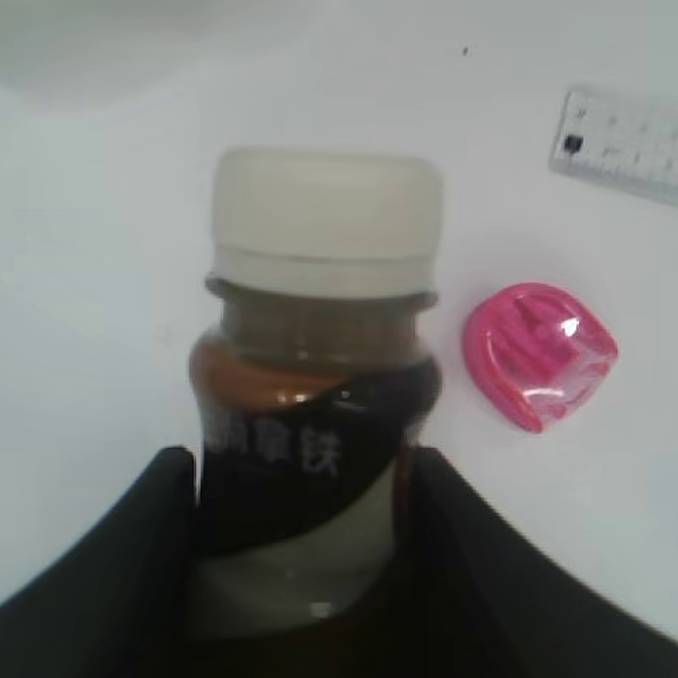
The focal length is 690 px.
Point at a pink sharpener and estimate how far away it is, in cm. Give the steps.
Position in the image: (540, 355)
Edges: (484, 301), (584, 401)
Size in the image = √((584 - 484)² + (401 - 301)²) = 141 px
Physical size ≈ 4.1 cm
Distance = focal length × physical size / size in the image = 690 × 4.1 / 141 = 20.1 cm
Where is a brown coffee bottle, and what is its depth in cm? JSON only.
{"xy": [321, 410], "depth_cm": 9.1}
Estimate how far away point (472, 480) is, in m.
0.215
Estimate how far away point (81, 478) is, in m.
0.212
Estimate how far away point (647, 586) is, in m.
0.211
